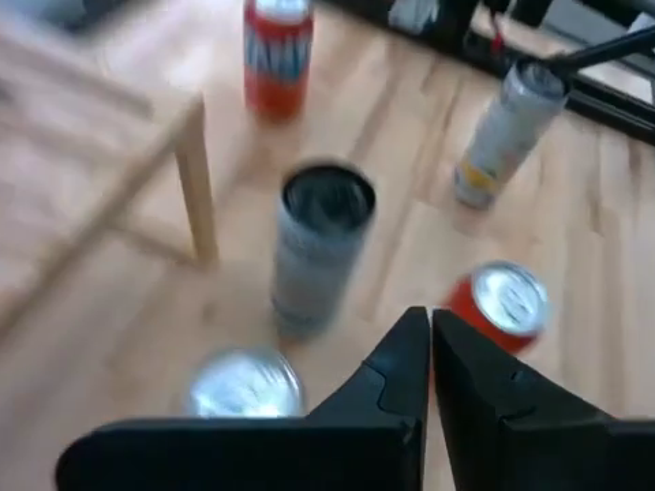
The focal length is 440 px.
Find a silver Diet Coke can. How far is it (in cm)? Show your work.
Pixel: (326, 195)
Opposite edges: (277, 245), (358, 253)
Span in pixels = √((358 - 277)² + (253 - 245)²) = 81 px
Physical span ≈ 4.8 cm
Distance from the camera = focal length · physical span / span in pixels = 440 · 4.8 / 81 = 26.1 cm
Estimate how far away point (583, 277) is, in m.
0.477
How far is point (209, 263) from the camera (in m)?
0.376
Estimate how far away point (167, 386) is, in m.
0.317
